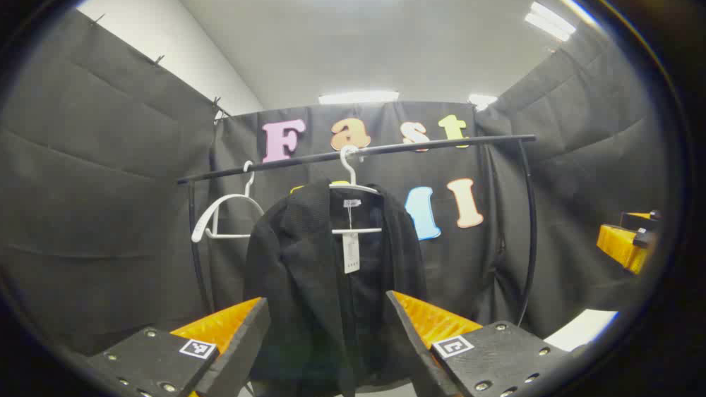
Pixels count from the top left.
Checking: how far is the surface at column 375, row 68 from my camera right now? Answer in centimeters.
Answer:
236.1 centimeters
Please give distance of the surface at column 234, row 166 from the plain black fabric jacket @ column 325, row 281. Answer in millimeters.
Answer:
1168 millimeters
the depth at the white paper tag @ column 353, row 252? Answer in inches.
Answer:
19.6 inches
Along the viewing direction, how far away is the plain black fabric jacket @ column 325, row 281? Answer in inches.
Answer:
13.6 inches
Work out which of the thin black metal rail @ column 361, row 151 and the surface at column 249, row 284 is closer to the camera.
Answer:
The surface at column 249, row 284
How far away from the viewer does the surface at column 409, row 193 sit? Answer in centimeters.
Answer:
128.9 centimeters
